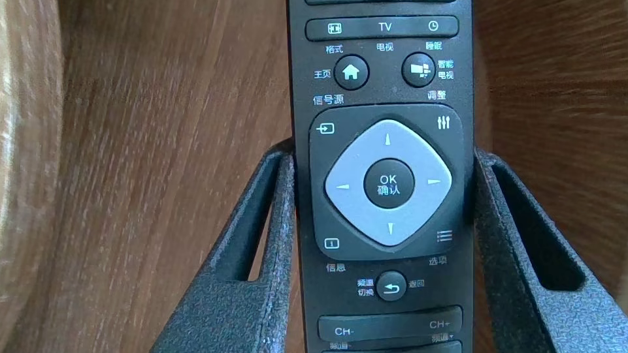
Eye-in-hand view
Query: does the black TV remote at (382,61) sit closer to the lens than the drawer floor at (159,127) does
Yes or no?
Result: Yes
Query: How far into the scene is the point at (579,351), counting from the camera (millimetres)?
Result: 65 mm
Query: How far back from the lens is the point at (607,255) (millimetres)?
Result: 121 mm
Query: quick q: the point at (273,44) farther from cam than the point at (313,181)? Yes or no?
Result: Yes
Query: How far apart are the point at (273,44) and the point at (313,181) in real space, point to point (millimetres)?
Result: 121 mm
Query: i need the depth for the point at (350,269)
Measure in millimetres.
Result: 116 mm
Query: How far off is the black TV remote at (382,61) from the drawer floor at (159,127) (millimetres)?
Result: 138 mm
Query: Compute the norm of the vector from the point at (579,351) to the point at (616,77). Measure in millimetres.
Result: 91 mm
